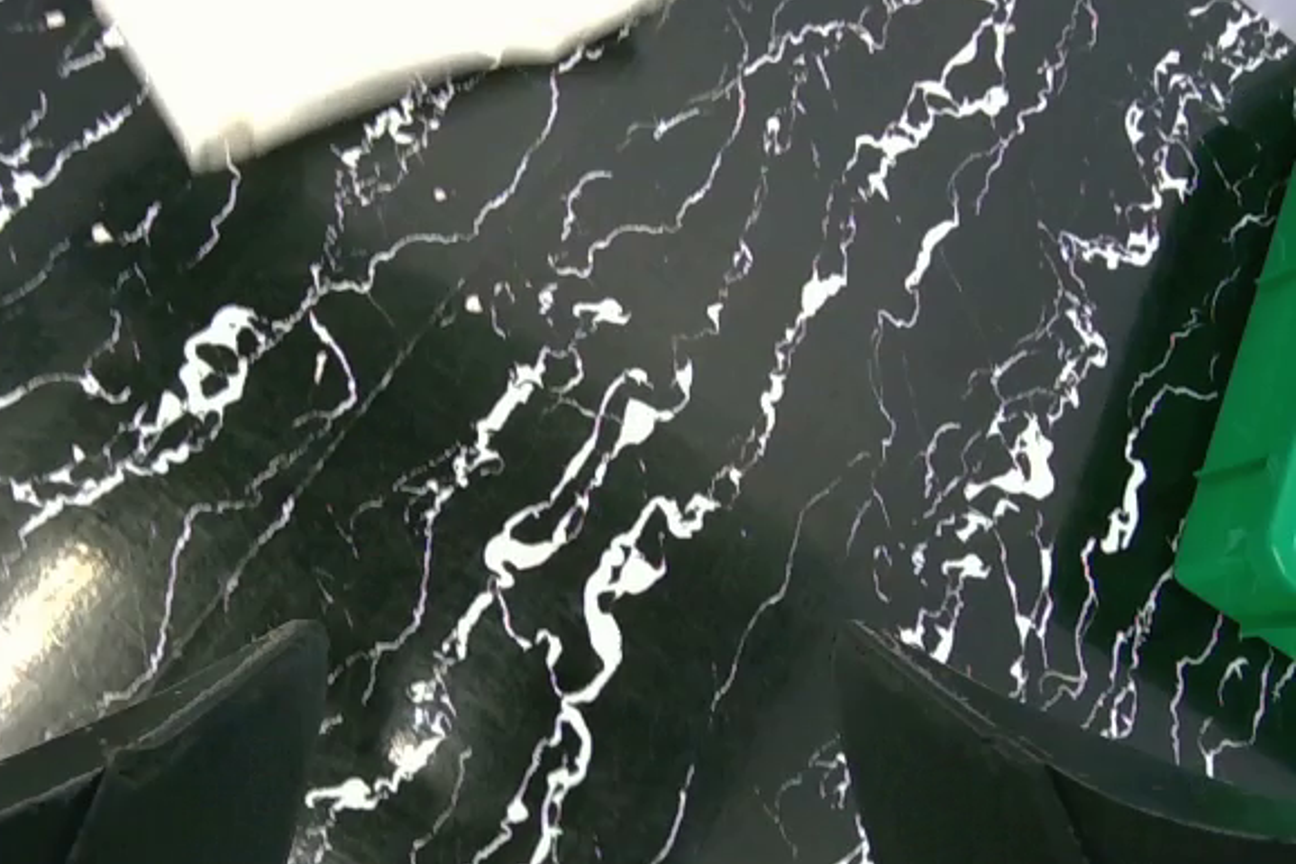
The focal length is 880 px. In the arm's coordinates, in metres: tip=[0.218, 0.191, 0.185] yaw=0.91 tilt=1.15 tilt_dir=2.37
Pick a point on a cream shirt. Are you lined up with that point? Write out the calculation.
Cream shirt: at (351, 39)
Where the gripper would land, going straight down: (472, 710)
Gap right in the picture ≈ -0.057 m
Gap up in the picture ≈ 0.247 m
Picture right, in the arm's axes = (cos(yaw), sin(yaw)) = (cos(0.91), sin(0.91)) = (0.614, 0.790)
Picture up, in the arm's axes = (-sin(yaw), cos(yaw)) = (-0.790, 0.614)
Move = gap right × picture right + gap up × picture up = -0.057 × (0.614, 0.790) + 0.247 × (-0.790, 0.614) = (-0.230, 0.107) m
Goal = tip + move = (0.218, 0.191) + (-0.230, 0.107) = (-0.012, 0.298) m
Distance to move = √((-0.230)² + 0.107²) = 0.254 m
Lined up (within 0.02 m)? 0.254 ≥ 0.02, so no
